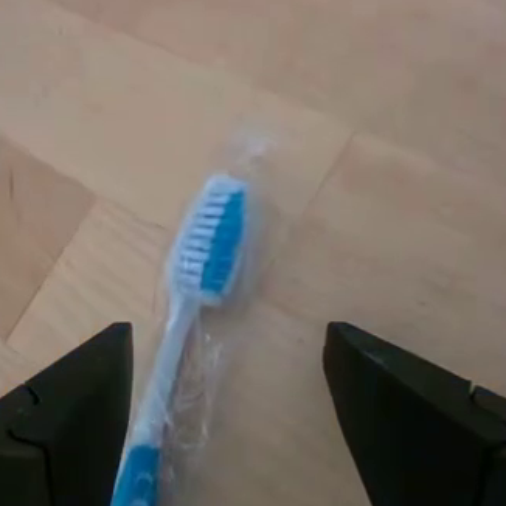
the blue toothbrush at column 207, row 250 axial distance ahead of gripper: 15 millimeters
